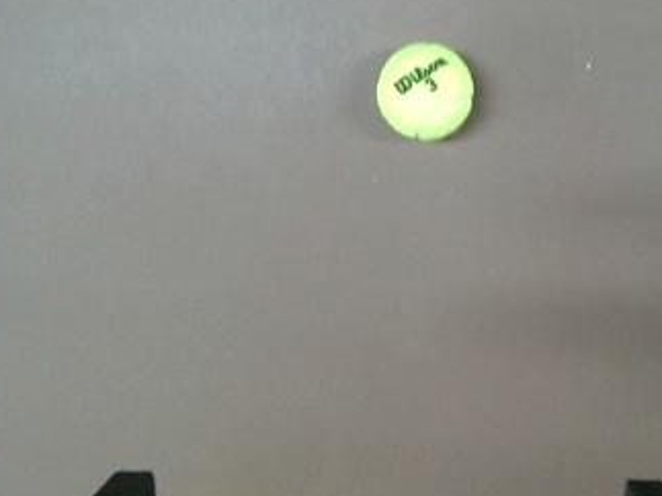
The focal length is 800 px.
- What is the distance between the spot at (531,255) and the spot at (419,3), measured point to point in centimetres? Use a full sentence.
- A straight line from the spot at (531,255) to the spot at (419,3) would be 21.0 cm long.
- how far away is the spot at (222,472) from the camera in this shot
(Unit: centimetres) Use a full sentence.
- The z-distance from the camera to the spot at (222,472) is 68.1 cm.
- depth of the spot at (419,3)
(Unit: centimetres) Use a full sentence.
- The camera's distance to the spot at (419,3) comes out to 58.5 cm.
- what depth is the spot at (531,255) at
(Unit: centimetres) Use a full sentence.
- The spot at (531,255) appears at a camera distance of 60.4 cm.
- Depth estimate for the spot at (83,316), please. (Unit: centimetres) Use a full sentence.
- The camera is separated from the spot at (83,316) by 67.8 cm.
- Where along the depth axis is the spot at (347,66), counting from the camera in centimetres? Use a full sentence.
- The scene depth at the spot at (347,66) is 60.3 cm.
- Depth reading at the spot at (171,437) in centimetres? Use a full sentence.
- The scene depth at the spot at (171,437) is 68.3 cm.
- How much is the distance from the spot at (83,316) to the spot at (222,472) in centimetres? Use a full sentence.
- As the crow flies, the spot at (83,316) to the spot at (222,472) is 17.1 cm.
